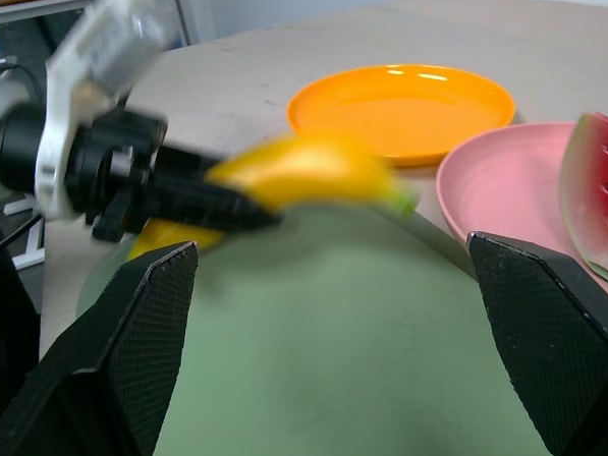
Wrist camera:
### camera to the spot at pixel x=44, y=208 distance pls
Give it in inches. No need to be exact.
7 inches, roughly.

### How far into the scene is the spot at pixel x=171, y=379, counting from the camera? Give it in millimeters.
Maybe 81 millimeters.

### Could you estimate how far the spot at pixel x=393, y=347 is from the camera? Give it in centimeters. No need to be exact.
The depth is 19 centimeters.

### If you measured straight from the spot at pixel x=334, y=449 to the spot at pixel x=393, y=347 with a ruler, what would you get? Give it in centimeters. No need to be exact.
6 centimeters

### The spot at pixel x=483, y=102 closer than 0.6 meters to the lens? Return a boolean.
True

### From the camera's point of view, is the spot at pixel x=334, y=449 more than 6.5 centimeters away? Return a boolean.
True

